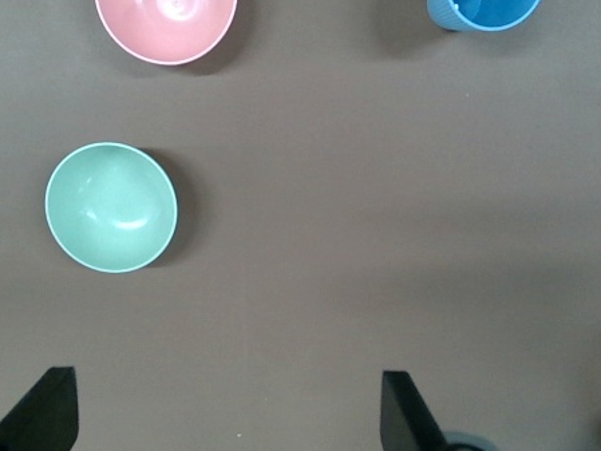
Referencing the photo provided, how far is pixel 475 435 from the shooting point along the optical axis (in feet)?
2.119

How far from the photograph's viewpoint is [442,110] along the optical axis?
553mm

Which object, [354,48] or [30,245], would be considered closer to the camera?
[354,48]

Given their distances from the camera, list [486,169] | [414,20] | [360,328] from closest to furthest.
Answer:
[414,20]
[486,169]
[360,328]

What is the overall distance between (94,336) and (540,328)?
0.517m

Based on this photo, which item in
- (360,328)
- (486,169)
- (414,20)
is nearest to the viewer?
(414,20)

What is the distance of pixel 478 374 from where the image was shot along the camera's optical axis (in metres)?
0.626

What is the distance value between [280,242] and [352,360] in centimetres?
16.5

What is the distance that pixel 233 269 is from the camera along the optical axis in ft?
1.932

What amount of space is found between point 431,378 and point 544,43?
0.390 m

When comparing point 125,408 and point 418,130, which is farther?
point 125,408

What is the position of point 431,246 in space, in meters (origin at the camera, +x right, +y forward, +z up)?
(0.145, 0.588, -0.023)

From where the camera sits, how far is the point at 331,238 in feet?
1.913

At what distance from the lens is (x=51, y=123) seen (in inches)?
21.43

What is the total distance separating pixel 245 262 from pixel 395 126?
223mm

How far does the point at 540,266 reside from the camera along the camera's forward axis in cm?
59.8

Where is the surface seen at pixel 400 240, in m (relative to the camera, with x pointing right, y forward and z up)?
(0.111, 0.586, -0.016)

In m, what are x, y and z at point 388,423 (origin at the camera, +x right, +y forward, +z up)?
(0.023, 0.144, -0.053)

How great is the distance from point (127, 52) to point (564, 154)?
1.575 feet

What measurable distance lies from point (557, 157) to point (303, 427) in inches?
16.69

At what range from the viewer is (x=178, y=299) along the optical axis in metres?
0.596

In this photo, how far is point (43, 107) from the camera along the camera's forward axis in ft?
1.771

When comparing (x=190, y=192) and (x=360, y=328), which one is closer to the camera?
(x=190, y=192)
